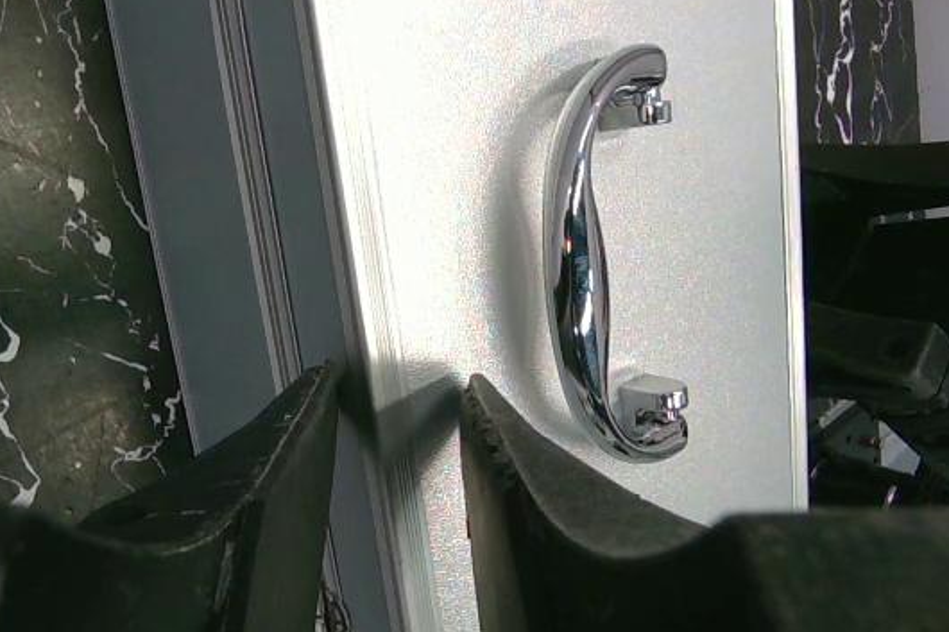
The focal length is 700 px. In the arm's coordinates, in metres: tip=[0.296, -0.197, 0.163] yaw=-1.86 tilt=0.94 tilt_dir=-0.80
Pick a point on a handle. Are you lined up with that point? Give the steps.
Handle: pixel (616, 95)
Going straight down, the gripper lands at: (393, 387)
Gap right in the image ≈ 0.047 m
Gap up in the image ≈ 0.063 m
Image right, in the arm's axes = (cos(yaw), sin(yaw)) = (cos(-1.86), sin(-1.86)) = (-0.285, -0.958)
Image up, in the arm's axes = (-sin(yaw), cos(yaw)) = (0.958, -0.285)
Move = gap right * image right + gap up * image up = 0.047 * (-0.285, -0.958) + 0.063 * (0.958, -0.285) = (0.047, -0.063) m
Target = tip + move = (0.296, -0.197) + (0.047, -0.063) = (0.343, -0.260) m
Length of the move = sqrt(0.047^2 + (-0.063)^2) = 0.079 m
Lined up (within 0.02 m)? 0.079 >= 0.02, so no
